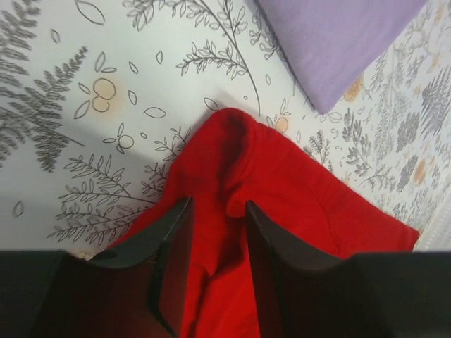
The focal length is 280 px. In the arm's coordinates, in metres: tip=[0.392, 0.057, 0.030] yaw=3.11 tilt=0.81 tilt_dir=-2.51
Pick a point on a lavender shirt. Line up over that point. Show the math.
Lavender shirt: at (331, 39)
Spot straight below the gripper: (204, 196)
Gap right in the image ≈ 0.080 m
Gap up in the image ≈ 0.084 m
Image right, in the arm's axes = (cos(yaw), sin(yaw)) = (cos(3.11), sin(3.11)) = (-1.000, 0.032)
Image up, in the arm's axes = (-sin(yaw), cos(yaw)) = (-0.032, -1.000)
Move = gap right × image right + gap up × image up = 0.080 × (-1.000, 0.032) + 0.084 × (-0.032, -1.000) = (-0.083, -0.081) m
Target = tip + move = (0.392, 0.057) + (-0.083, -0.081) = (0.309, -0.024) m
Length of the move = √((-0.083)² + (-0.081)²) = 0.116 m
Lined up before the move (within 0.02 m)? 0.116 ≥ 0.02, so no
